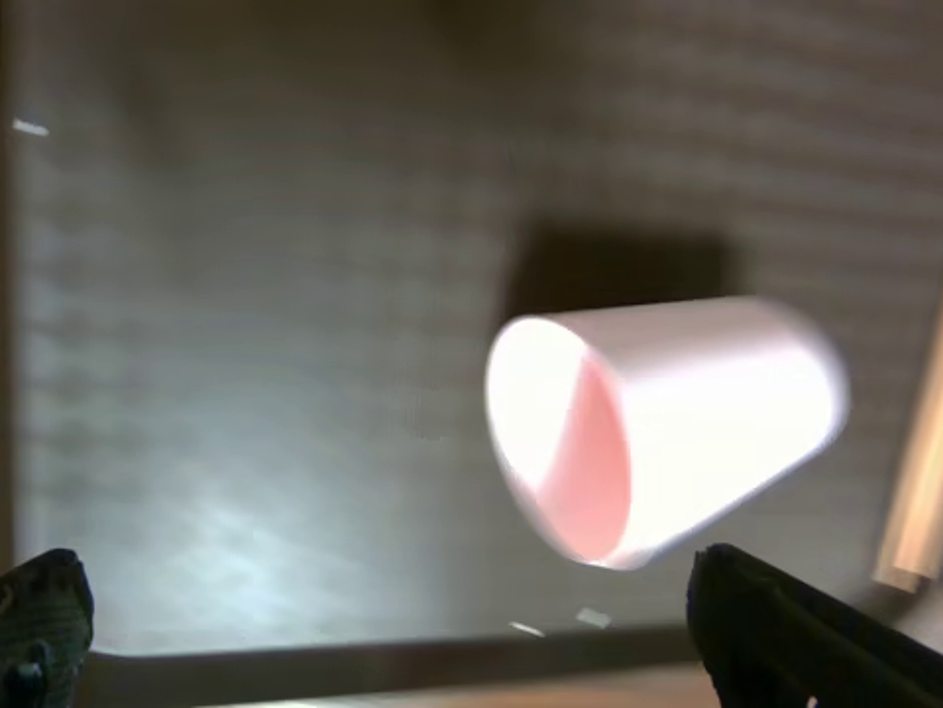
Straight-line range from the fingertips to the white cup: 11.1 centimetres.
